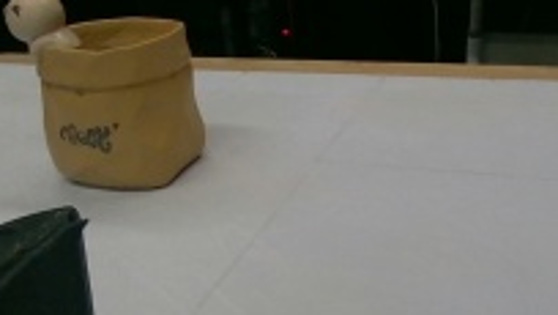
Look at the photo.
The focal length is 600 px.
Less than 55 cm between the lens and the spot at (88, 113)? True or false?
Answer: true
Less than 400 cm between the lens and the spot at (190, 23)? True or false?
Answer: true
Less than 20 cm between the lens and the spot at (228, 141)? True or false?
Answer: false
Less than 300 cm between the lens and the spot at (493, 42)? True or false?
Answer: true
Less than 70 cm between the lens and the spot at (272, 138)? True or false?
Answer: true
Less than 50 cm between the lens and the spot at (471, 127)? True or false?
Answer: true
